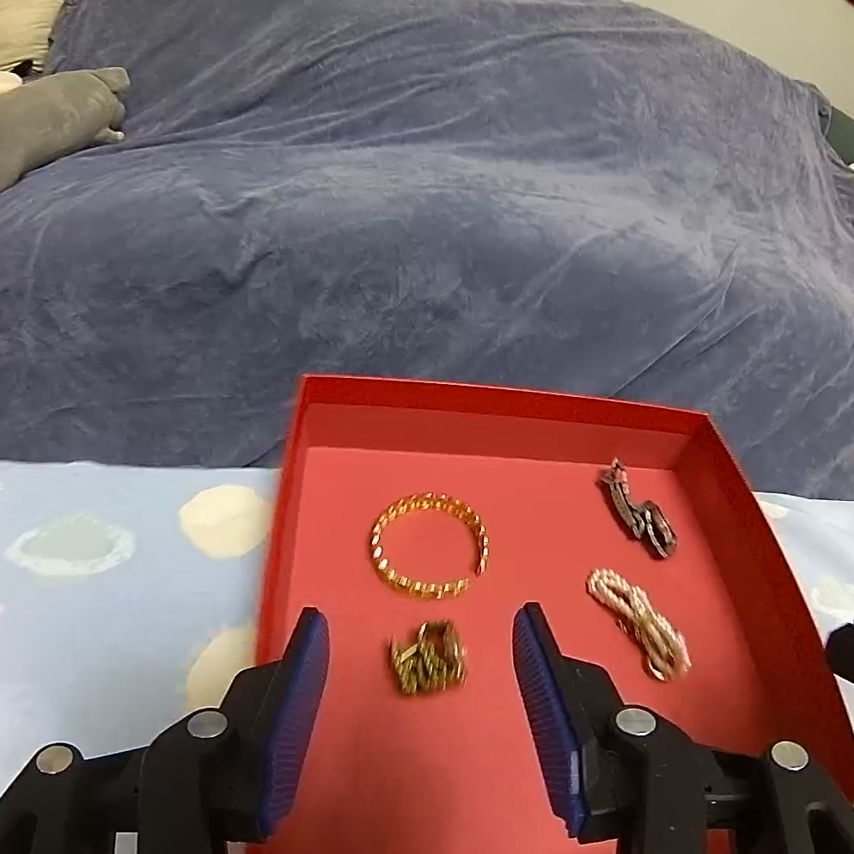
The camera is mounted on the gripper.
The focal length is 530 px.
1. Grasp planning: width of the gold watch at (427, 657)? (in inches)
roughly 1.2 in
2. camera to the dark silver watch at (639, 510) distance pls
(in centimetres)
Around 28.0 cm.
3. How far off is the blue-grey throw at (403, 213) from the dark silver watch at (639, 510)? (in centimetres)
Estimated: 52.2 cm.
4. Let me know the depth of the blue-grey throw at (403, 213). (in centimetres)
Estimated at 62.0 cm.
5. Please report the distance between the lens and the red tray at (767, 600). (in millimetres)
Estimated at 231 mm.
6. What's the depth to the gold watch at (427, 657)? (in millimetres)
210 mm or so.
